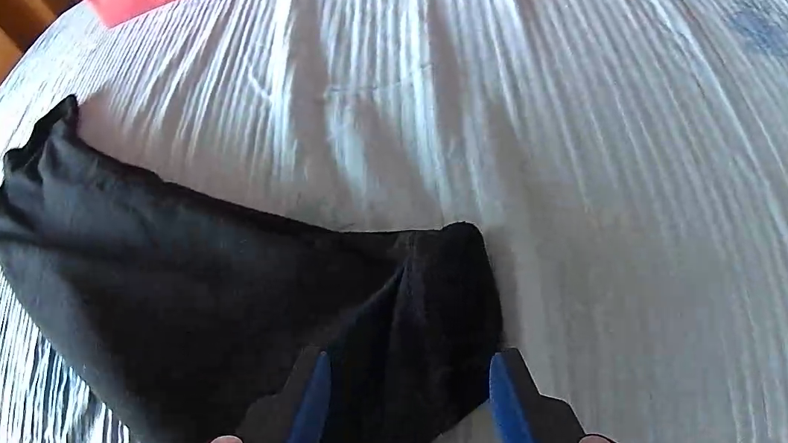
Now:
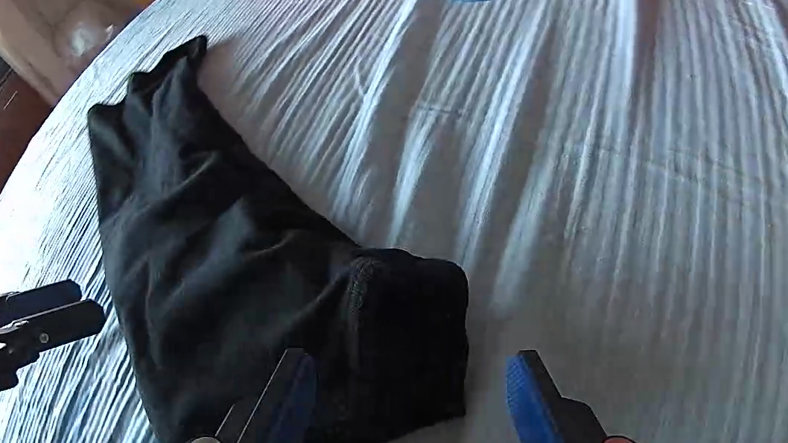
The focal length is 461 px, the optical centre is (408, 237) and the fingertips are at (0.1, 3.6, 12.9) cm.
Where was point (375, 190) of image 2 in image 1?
[321, 175]
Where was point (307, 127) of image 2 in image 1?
[221, 141]
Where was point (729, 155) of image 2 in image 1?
[626, 57]
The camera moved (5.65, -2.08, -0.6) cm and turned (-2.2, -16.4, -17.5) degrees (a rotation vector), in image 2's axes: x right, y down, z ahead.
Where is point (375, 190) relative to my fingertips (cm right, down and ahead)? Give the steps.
Match in image 1: (321, 175)
Lens distortion: small
Without the rotation = (321, 175) rotated by (2.2, 16.4, 17.5) degrees = (477, 154)
Disparity in x = 477 − 375 = 102 px
Pixels from centre = 477 − 408 = 69 px
Depth = (focal length × move right − pixels from centre × move ahead) ÷ disparity = (461 × 5.65 − 69 × (-0.6)) ÷ 102 = (2604.65 − (-41.4)) ÷ 102 = 2646.05 ÷ 102 = 25.9 cm
Right of the camera = (x − centre x) × depth ÷ focal length = (375 − 408) × 25.9 ÷ 461 = -1.9 cm
Down from the camera = (y − centre y) × depth ÷ focal length = (190 − 237) × 25.9 ÷ 461 = -2.6 cm
From the fingertips = (right, down, depth) − fingertips = (-1.9, -2.6, 25.9) − (0.1, 3.6, 12.9) = (-2.0, -6.2, 13.0) cm
Would the fingertips close on that exact spot? no
